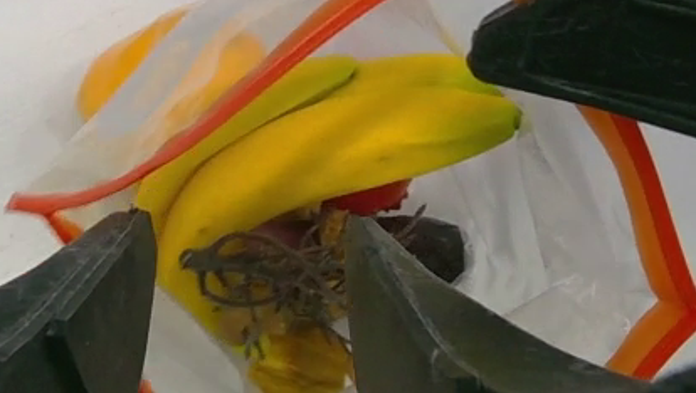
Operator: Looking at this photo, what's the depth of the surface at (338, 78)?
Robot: 24.9 centimeters.
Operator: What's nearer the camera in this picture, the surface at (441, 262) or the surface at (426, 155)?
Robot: The surface at (426, 155).
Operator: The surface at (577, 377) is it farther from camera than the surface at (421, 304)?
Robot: No.
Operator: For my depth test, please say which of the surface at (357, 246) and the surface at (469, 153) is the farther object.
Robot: The surface at (469, 153).
